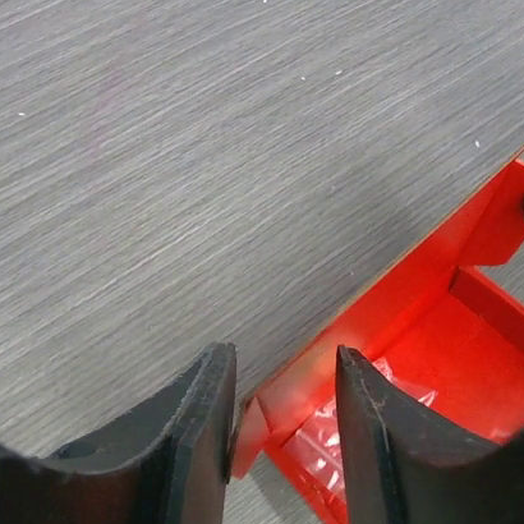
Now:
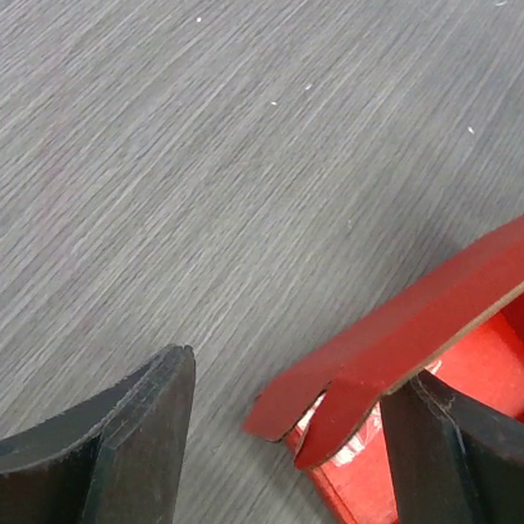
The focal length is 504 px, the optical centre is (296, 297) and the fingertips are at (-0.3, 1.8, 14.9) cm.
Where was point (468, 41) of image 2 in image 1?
[504, 69]
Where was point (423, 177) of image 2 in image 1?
[416, 170]
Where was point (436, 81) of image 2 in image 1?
[459, 95]
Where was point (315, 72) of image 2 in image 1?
[349, 62]
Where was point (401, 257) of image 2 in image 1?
[370, 229]
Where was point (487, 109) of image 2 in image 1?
[501, 130]
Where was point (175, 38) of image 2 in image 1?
[240, 10]
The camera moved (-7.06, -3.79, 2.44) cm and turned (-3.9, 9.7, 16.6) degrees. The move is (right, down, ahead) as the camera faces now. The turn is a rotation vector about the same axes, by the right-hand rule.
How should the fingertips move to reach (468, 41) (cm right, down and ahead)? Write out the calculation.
Same point in image 1: (504, 69)
Lens distortion: small
With the camera's turn undone = (504, 69) rotated by (3.9, -9.7, -16.6) degrees = (340, -1)
Disparity in x = 340 - 468 = -128 px
Pixels from centre = 340 - 296 = 44 px
Depth = (focal length × move right - pixels from centre × move ahead) / disparity = (504 × (-7.06) - 44 × 2.44) / (-128) = (-3558.24 - 107.36) / (-128) = -3665.6 / (-128) = 28.6 cm
Right of the camera ≈ 9.9 cm
Down from the camera ≈ -14.7 cm
From the fingertips = (right, down, depth) - fingertips = (9.9, -14.7, 28.6) - (-0.3, 1.8, 14.9) = (10.2, -16.5, 13.7) cm
Between the fingers? no
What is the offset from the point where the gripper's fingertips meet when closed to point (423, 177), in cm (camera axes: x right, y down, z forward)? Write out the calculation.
Same point in image 1: (416, 170)
Lens distortion: small
With the camera's turn undone = (416, 170) rotated by (3.9, -9.7, -16.6) degrees = (285, 119)
Disparity in x = 285 - 423 = -138 px
Pixels from centre = 285 - 296 = -11 px
Depth = (focal length × move right - pixels from centre × move ahead) / disparity = (504 × (-7.06) - (-11) × 2.44) / (-138) = (-3558.24 - (-26.84)) / (-138) = -3531.4 / (-138) = 25.6 cm
Right of the camera = (x - centre x) × depth / focal length = (423 - 296) × 25.6 / 504 = 6.5 cm
Down from the camera = (y - centre y) × depth / focal length = (177 - 297) × 25.6 / 504 = -6.1 cm
From the fingertips = (right, down, depth) - fingertips = (6.5, -6.1, 25.6) - (-0.3, 1.8, 14.9) = (6.8, -7.9, 10.7) cm
Between the fingers? no
